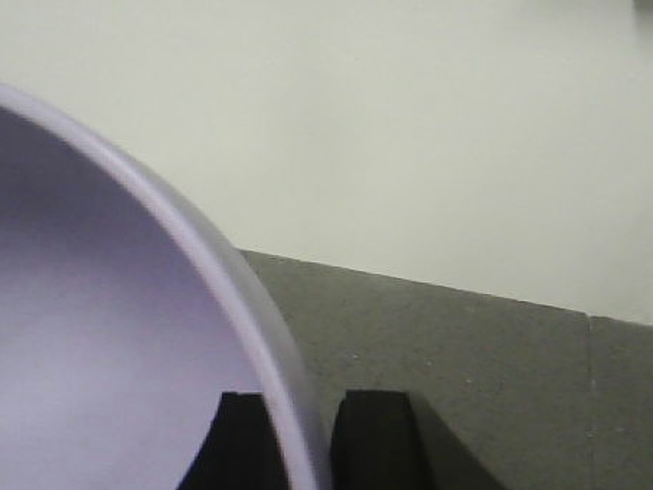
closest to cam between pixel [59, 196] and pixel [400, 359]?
pixel [59, 196]
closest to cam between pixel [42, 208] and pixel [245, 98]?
pixel [42, 208]
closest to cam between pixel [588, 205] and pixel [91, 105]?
pixel [588, 205]
